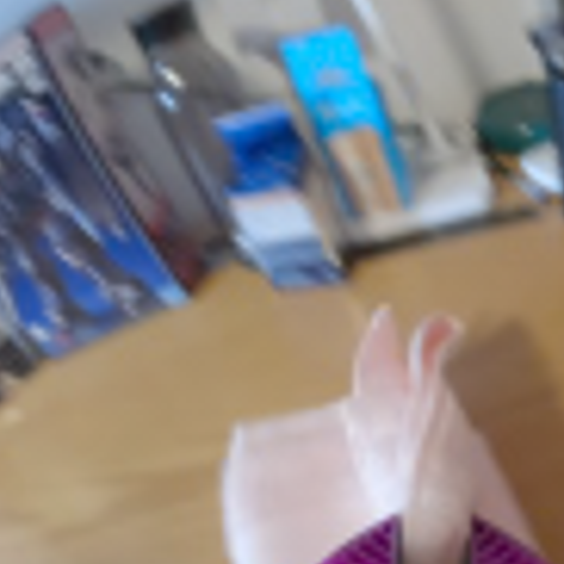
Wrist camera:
A string stretched from the spot at pixel (213, 21) to the spot at pixel (102, 288) would measure 11 in.
Between the spot at pixel (213, 21) and the spot at pixel (182, 548), the greater distance from the camera belongs to the spot at pixel (213, 21).
The range from the camera to the spot at pixel (46, 387) is 21 in.
Weighing the spot at pixel (102, 288) against the spot at pixel (46, 89) for camera distance, the nearer is the spot at pixel (46, 89).
